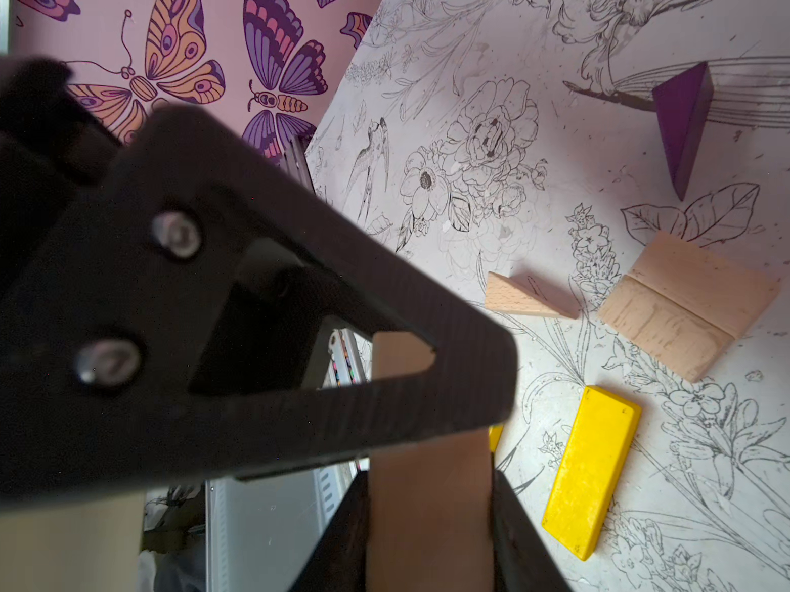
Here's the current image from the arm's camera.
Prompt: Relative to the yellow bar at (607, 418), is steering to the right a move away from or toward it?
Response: toward

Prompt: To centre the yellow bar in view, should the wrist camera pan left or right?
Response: right

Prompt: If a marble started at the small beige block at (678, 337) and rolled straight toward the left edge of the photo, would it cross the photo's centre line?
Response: yes

